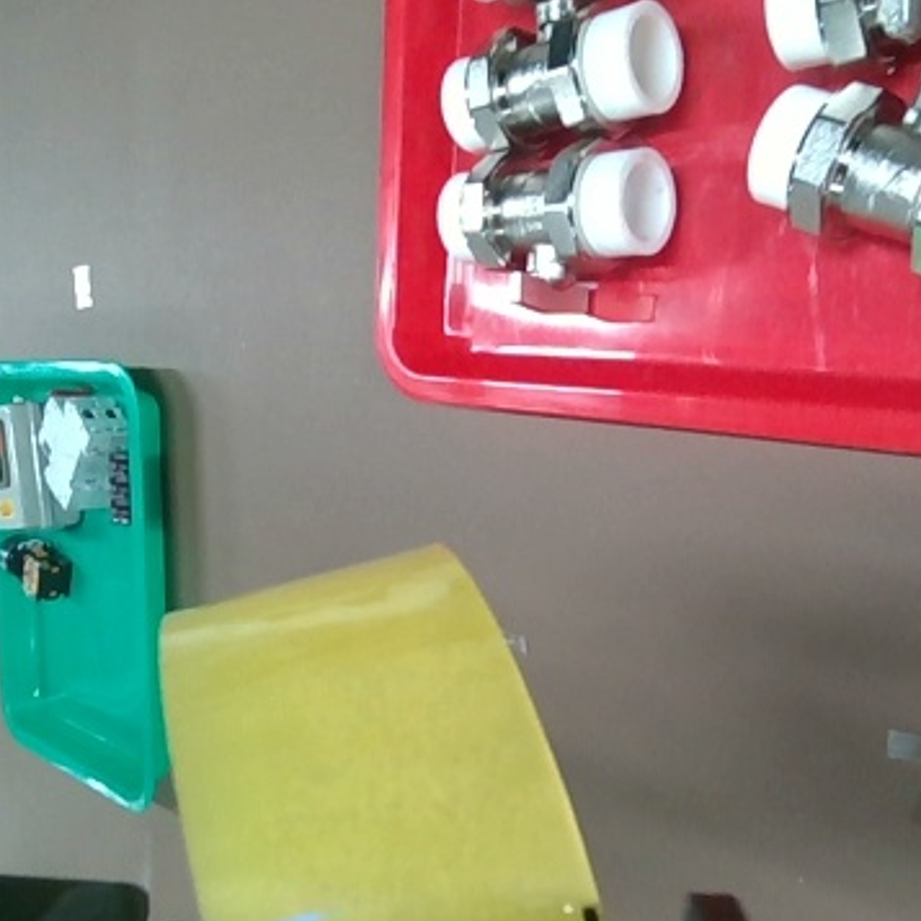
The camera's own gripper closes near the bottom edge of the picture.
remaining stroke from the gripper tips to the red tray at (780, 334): 24.0 centimetres.
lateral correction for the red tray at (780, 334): Right.
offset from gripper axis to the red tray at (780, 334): Right 13.0 centimetres, then up 11.9 centimetres.
